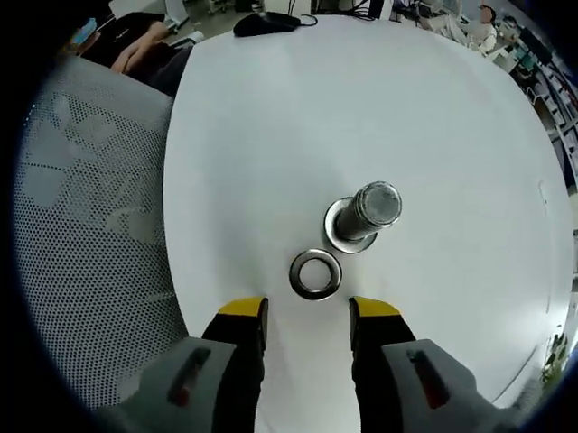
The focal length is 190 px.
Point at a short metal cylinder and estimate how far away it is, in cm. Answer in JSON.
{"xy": [374, 209], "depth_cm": 6.9}
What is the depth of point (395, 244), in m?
0.123
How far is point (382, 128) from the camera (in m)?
0.144
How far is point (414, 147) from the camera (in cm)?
14.0
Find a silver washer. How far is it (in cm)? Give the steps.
Pixel: (312, 254)
Endpoints: (289, 274), (341, 274)
Span in pixels = 341 - 289 = 52 px
Physical span ≈ 3.3 cm
Depth = focal length × physical span / span in pixels = 190 × 3.3 / 52 = 12.1 cm
